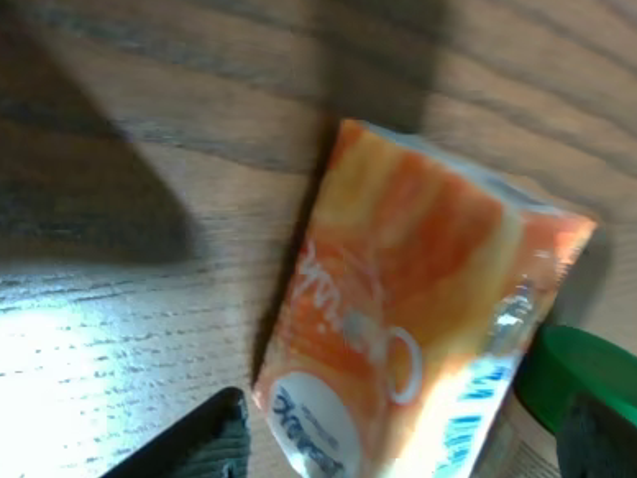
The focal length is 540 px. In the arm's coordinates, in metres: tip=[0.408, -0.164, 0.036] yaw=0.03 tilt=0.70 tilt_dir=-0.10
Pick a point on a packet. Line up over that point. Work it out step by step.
Packet: pixel (437, 255)
Where the gripper would land: (394, 417)
Offset right in the picture ≈ 0.011 m
Offset up in the picture ≈ 0.029 m
Picture right, in the arm's axes = (cos(yaw), sin(yaw)) = (cos(0.03), sin(0.03)) = (1.000, 0.030)
Picture up, in the arm's axes = (-sin(yaw), cos(yaw)) = (-0.030, 1.000)
Move = offset right × picture right + offset up × picture up = 0.011 × (1.000, 0.030) + 0.029 × (-0.030, 1.000) = (0.010, 0.029) m
Target = tip + move = (0.408, -0.164) + (0.010, 0.029) = (0.418, -0.135) m
Length of the move = √(0.010² + 0.029²) = 0.031 m
Already lined up (within 0.02 m)? 0.031 ≥ 0.02, so no
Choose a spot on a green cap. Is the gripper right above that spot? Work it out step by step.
Green cap: pixel (572, 365)
Where the gripper would land: (394, 417)
Offset right in the picture ≈ 0.093 m
Offset up in the picture ≈ -0.059 m (as if seen from straight overhead; perspective puts the point's pixel above the landing spot)
Picture right, in the arm's axes = (cos(yaw), sin(yaw)) = (cos(0.03), sin(0.03)) = (1.000, 0.030)
Picture up, in the arm's axes = (-sin(yaw), cos(yaw)) = (-0.030, 1.000)
Move = offset right × picture right + offset up × picture up = 0.093 × (1.000, 0.030) + (-0.059) × (-0.030, 1.000) = (0.095, -0.056) m
Target = tip + move = (0.408, -0.164) + (0.095, -0.056) = (0.503, -0.220) m
Length of the move = √(0.095² + (-0.056)²) = 0.110 m
Lined up (within 0.02 m)? 0.110 ≥ 0.02, so no
